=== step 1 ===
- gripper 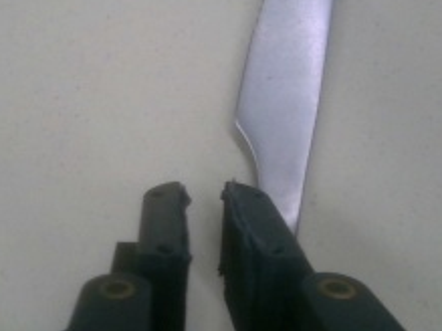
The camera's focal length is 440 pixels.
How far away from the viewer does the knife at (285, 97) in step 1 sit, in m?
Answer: Roughly 0.130m
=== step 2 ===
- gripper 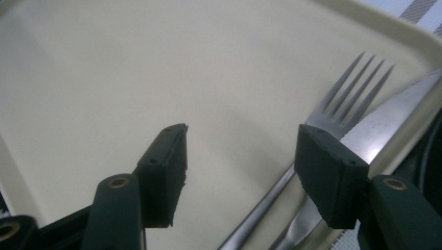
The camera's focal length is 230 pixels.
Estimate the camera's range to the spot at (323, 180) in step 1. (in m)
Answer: Roughly 0.125m
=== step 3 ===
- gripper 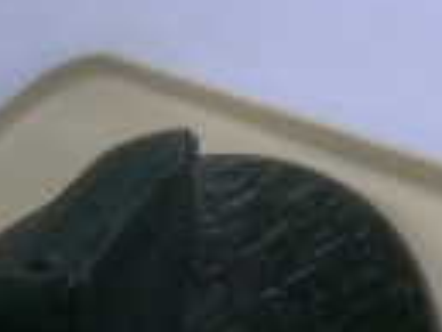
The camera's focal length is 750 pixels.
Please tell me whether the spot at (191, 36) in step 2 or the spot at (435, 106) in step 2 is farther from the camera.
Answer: The spot at (191, 36) in step 2
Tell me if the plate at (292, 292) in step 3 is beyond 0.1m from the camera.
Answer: Yes
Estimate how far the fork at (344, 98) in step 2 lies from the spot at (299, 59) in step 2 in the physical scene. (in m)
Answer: Roughly 0.042m
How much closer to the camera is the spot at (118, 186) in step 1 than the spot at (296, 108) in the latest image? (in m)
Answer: 0.203m
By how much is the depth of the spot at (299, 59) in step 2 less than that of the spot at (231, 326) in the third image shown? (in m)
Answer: 0.085m
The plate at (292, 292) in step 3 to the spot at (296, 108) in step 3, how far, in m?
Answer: Roughly 0.109m
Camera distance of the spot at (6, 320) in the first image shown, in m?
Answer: Roughly 0.123m
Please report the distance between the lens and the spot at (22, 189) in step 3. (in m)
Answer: Roughly 0.365m
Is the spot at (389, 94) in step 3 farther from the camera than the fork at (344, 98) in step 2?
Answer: Yes
